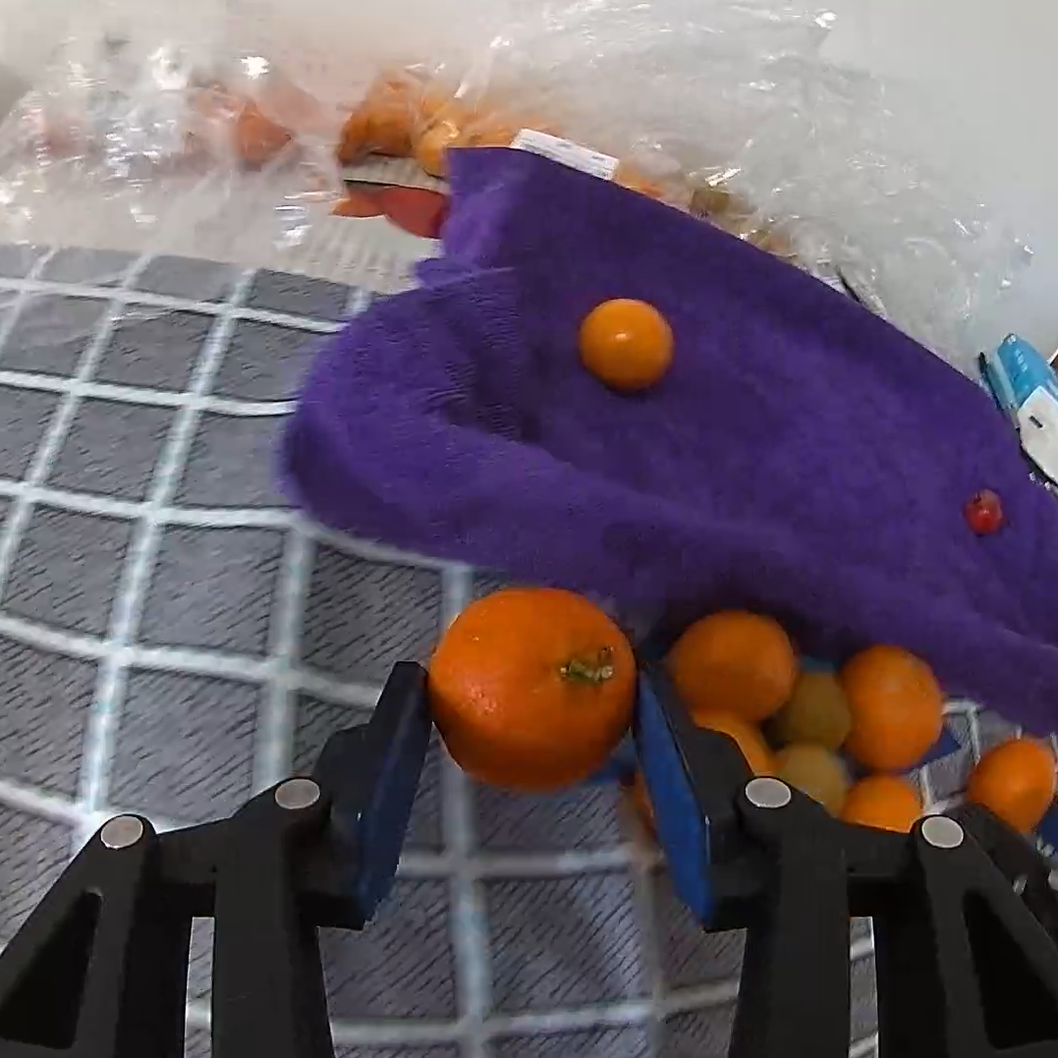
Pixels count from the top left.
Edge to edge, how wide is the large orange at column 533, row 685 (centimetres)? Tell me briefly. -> 3.8 cm wide.
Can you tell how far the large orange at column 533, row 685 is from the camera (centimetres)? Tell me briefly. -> It's 10.1 cm away.
